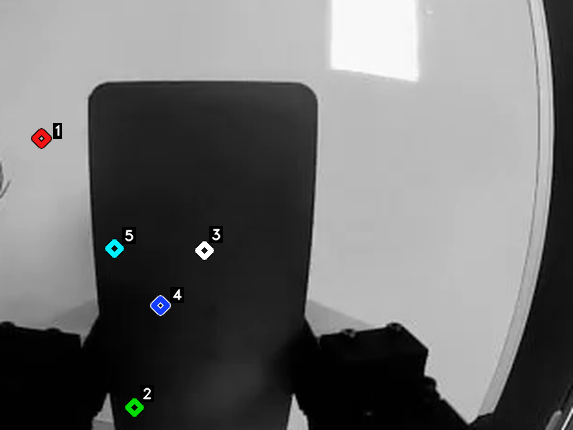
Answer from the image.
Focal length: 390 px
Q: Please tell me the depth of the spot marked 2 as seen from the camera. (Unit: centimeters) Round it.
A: 9 cm
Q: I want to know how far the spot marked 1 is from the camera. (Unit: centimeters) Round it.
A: 18 cm
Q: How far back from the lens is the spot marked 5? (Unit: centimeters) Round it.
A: 8 cm
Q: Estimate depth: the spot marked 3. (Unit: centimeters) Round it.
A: 8 cm
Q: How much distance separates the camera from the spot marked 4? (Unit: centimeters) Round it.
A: 9 cm
